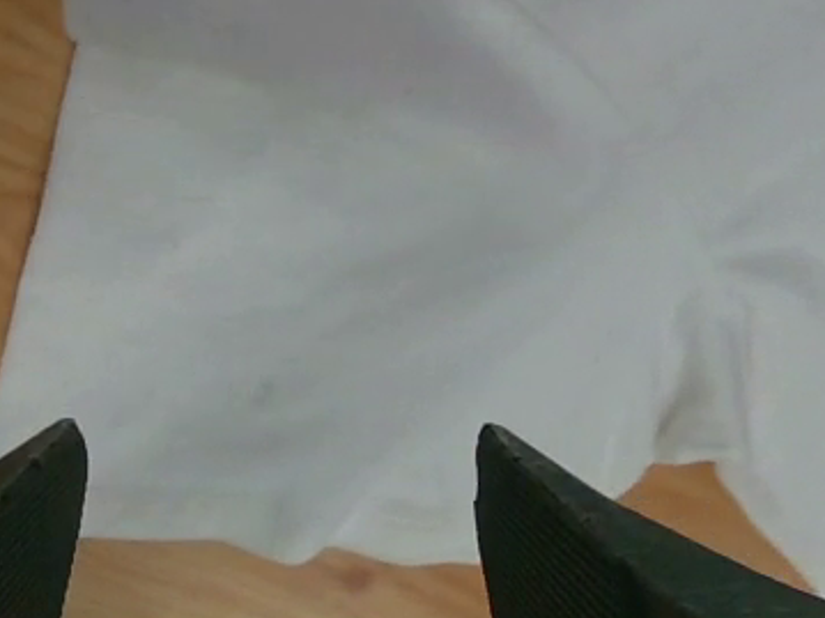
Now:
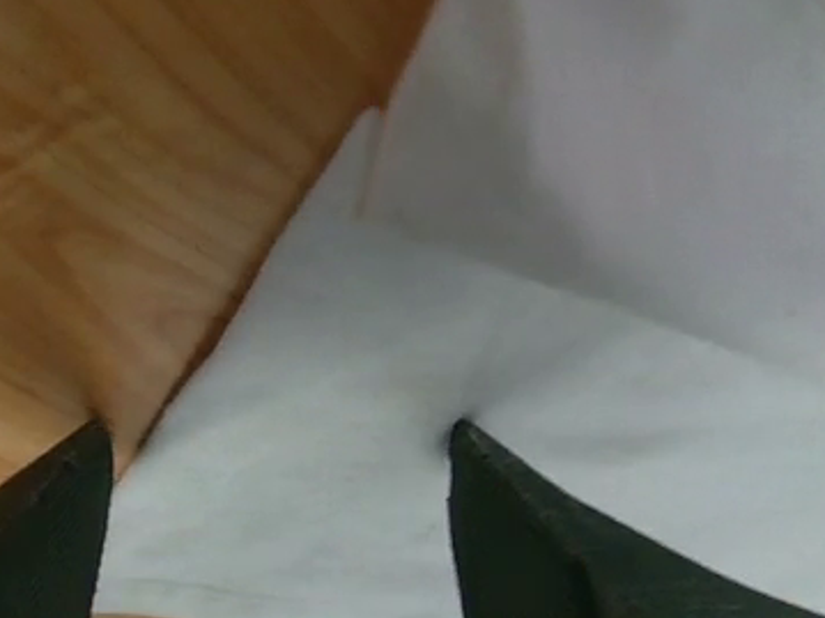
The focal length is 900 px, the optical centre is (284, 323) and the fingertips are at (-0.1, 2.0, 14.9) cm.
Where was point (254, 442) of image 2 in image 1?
[94, 311]
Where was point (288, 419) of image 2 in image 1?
[115, 280]
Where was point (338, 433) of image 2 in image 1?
[160, 288]
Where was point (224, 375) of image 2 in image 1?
[52, 247]
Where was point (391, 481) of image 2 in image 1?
[218, 336]
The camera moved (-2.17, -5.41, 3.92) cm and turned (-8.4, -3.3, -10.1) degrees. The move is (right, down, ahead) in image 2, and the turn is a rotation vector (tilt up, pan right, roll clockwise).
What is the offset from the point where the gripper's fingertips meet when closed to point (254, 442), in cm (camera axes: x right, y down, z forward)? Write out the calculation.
Same point in image 1: (94, 311)
Lens distortion: small
Without the rotation = (94, 311) rotated by (8.4, 3.3, 10.1) degrees = (162, 150)
Shift in y = 150 - 442 = -292 px
Pixels from centre = 150 - 323 = -173 px
Depth = (focal length * move down - pixels from centre * move ahead) / shift = (900 * (-5.41) - (-173) * 3.92) / (-292) = (-4869 - (-678.16)) / (-292) = -4190.84 / (-292) = 14.4 cm
Right of the camera = (x - centre x) * depth / focal length = (254 - 284) * 14.4 / 900 = -0.5 cm
Down from the camera = (y - centre y) * depth / focal length = (442 - 323) * 14.4 / 900 = 1.9 cm
From the fingertips = (right, down, depth) - fingertips = (-0.5, 1.9, 14.4) - (-0.1, 2.0, 14.9) = (-0.4, -0.1, -0.5) cm
Would closing now pinch that exact spot? yes
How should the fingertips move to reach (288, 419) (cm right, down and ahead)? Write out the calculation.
Same point in image 1: (115, 280)
Lens distortion: small
Without the rotation = (115, 280) rotated by (8.4, 3.3, 10.1) degrees = (187, 122)
Shift in y = 122 - 419 = -297 px
Pixels from centre = 122 - 323 = -201 px
Depth = (focal length * move down - pixels from centre * move ahead) / shift = (900 * (-5.41) - (-201) * 3.92) / (-297) = (-4869 - (-787.92)) / (-297) = -4081.08 / (-297) = 13.7 cm
Right of the camera = (x - centre x) * depth / focal length = (288 - 284) * 13.7 / 900 = 0.1 cm
Down from the camera = (y - centre y) * depth / focal length = (419 - 323) * 13.7 / 900 = 1.5 cm
From the fingertips = (right, down, depth) - fingertips = (0.1, 1.5, 13.7) - (-0.1, 2.0, 14.9) = (0.2, -0.5, -1.2) cm
Would closing now pinch that exact spot? maybe
